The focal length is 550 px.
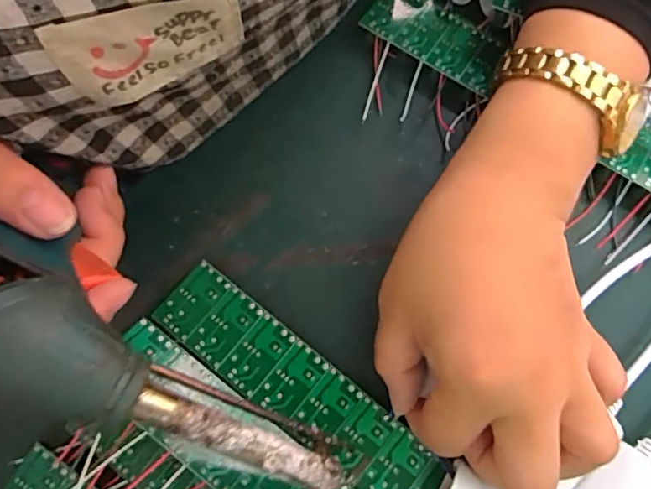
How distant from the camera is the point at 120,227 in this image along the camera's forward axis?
0.804 ft

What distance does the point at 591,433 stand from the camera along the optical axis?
0.639 feet

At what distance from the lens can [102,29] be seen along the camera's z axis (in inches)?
6.85

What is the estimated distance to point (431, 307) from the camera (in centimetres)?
19.8

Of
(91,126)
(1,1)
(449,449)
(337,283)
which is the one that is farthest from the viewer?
(337,283)

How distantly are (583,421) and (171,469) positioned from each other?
0.176 m

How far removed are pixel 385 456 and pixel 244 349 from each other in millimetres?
80

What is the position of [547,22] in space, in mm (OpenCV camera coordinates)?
(89, -89, 211)

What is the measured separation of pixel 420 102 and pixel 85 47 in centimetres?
17.0

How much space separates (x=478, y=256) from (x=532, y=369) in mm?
44

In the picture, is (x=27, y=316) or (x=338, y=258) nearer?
(x=27, y=316)

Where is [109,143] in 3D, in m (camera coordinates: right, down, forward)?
(-0.090, -0.043, 0.241)

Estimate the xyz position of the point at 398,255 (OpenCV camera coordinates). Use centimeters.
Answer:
(3.0, 0.4, 21.7)

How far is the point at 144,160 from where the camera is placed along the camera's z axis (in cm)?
26.2

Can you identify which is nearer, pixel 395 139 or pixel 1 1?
pixel 1 1

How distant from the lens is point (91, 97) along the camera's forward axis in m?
0.199

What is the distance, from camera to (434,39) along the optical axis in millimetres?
286

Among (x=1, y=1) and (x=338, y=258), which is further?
(x=338, y=258)

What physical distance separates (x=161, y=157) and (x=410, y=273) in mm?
137

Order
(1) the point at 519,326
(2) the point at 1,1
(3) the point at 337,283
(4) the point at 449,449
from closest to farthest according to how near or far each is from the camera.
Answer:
(2) the point at 1,1, (1) the point at 519,326, (4) the point at 449,449, (3) the point at 337,283

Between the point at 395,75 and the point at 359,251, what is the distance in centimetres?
10.0

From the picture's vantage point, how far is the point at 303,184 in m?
0.287

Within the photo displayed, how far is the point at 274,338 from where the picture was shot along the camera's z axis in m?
0.260
